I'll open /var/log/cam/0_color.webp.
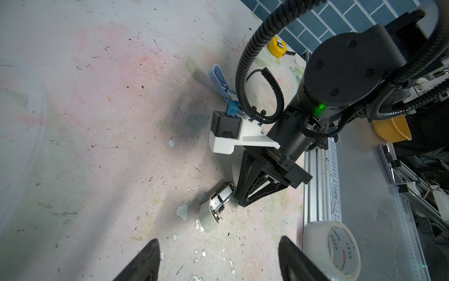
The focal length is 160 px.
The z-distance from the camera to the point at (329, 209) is 14.9 in.
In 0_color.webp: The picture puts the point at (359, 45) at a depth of 5.4 in.
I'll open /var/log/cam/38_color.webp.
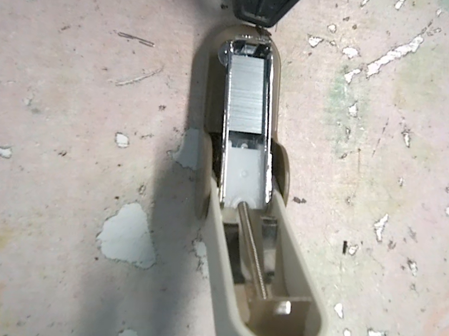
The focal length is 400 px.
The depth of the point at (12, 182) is 5.4 in.
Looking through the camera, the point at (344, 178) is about 6.1 in away.
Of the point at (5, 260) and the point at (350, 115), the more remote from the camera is the point at (350, 115).
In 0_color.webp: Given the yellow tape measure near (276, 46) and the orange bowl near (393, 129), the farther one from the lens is the orange bowl.
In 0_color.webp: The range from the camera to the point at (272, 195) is 12.4 in.
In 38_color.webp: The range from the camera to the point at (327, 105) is 6.1 in.
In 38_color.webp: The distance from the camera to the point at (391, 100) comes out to 6.3 in.
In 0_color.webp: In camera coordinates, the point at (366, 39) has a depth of 5.3 in.
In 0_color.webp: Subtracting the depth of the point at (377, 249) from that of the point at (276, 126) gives -7.7 in.
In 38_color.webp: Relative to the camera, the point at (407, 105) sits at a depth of 6.3 in.
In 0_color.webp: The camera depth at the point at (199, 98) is 12.1 in.
